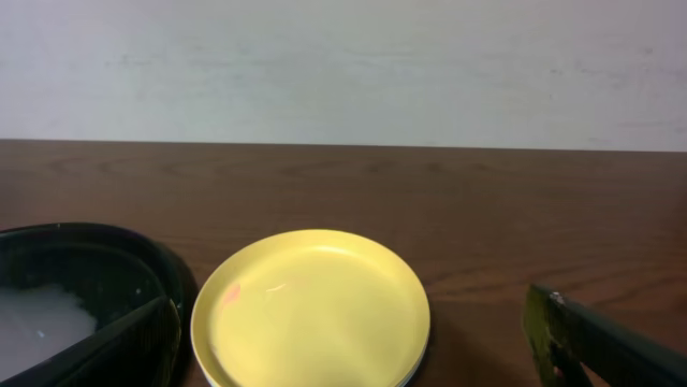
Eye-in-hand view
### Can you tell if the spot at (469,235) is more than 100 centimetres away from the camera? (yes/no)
no

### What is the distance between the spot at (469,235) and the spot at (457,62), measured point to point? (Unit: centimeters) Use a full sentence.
As the crow flies, the spot at (469,235) to the spot at (457,62) is 29.5 centimetres.

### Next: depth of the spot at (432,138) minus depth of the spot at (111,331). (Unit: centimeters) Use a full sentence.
The distance from the camera to the spot at (432,138) exceeds that to the spot at (111,331) by 54.2 centimetres.

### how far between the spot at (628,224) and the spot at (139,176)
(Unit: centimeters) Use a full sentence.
A string stretched from the spot at (628,224) to the spot at (139,176) would measure 67.9 centimetres.

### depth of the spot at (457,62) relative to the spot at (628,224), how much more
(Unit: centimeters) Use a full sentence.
The additional distance from the camera to the spot at (457,62), beyond the spot at (628,224), is 12.6 centimetres.

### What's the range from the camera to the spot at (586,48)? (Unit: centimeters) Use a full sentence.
Seen from the camera, the spot at (586,48) lies at a depth of 52.9 centimetres.

